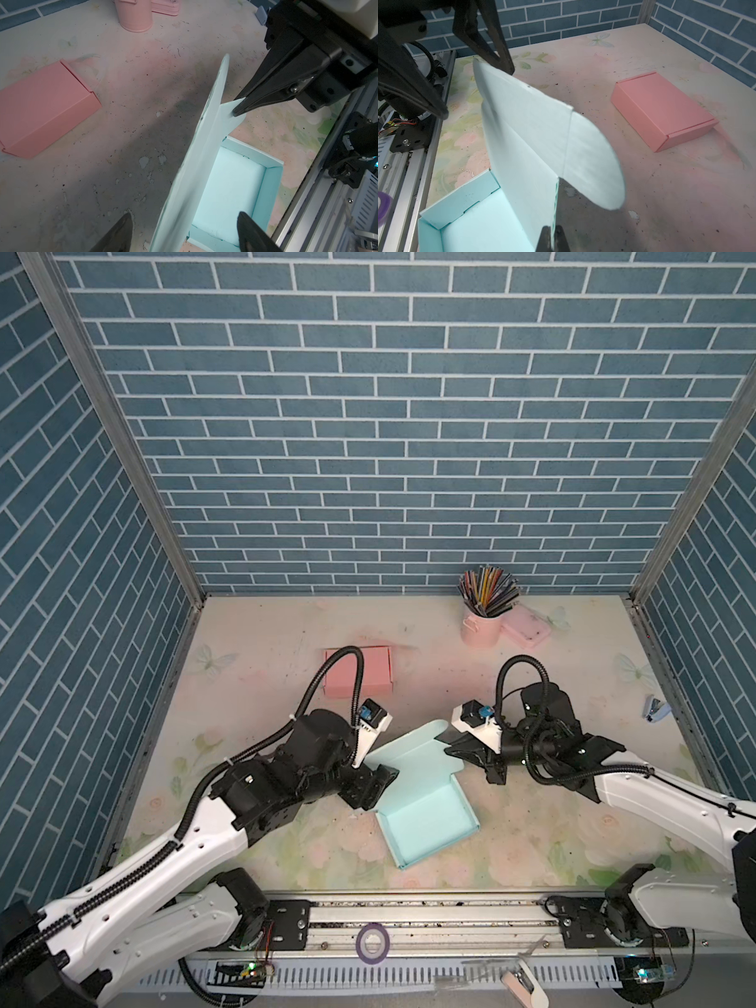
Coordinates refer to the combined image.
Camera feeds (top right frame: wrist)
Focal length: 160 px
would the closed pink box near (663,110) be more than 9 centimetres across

yes

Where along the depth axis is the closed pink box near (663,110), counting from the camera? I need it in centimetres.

28.8 centimetres

